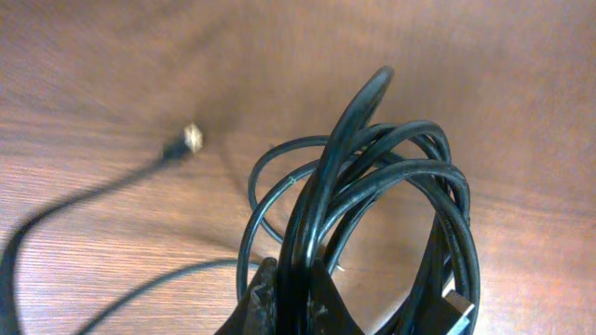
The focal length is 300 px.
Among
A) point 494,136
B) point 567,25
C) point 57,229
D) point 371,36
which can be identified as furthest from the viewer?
point 567,25

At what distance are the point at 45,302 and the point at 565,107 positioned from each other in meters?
0.537

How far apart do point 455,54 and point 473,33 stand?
0.033 meters

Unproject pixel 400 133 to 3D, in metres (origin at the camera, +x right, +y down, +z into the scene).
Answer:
(0.039, -0.013, 0.115)

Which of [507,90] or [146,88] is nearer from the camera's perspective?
[146,88]

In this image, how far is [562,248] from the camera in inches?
13.89

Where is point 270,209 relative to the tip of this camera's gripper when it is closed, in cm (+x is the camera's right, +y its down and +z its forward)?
(-2.3, 0.1, 16.0)

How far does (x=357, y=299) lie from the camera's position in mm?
280

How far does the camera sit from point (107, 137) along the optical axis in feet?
0.723

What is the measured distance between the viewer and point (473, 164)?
0.314 m

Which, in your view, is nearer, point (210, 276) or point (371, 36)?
point (210, 276)

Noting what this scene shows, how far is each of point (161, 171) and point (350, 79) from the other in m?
0.178

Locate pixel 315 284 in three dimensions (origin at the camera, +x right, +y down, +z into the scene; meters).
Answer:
(0.004, 0.030, 0.077)

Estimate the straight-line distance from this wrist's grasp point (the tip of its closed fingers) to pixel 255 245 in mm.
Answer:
163

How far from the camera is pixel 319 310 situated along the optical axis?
6.6cm

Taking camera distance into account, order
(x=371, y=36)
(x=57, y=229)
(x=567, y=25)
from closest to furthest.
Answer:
(x=57, y=229)
(x=371, y=36)
(x=567, y=25)

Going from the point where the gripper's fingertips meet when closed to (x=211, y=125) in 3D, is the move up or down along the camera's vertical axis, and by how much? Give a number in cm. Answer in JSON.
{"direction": "up", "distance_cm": 6.8}

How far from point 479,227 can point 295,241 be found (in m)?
0.301

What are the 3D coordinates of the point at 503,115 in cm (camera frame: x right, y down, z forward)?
(22.1, -5.7, 32.4)

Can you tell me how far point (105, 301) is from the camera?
222 millimetres

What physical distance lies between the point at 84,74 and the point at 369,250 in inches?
10.69

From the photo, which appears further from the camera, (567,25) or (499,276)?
(567,25)

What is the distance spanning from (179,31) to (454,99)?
0.264 metres

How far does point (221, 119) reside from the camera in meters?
0.243

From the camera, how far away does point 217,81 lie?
0.241m

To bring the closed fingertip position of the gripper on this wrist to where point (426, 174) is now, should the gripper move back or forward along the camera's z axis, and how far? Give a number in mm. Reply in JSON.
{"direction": "forward", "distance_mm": 21}

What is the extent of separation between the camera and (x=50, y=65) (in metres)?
0.210
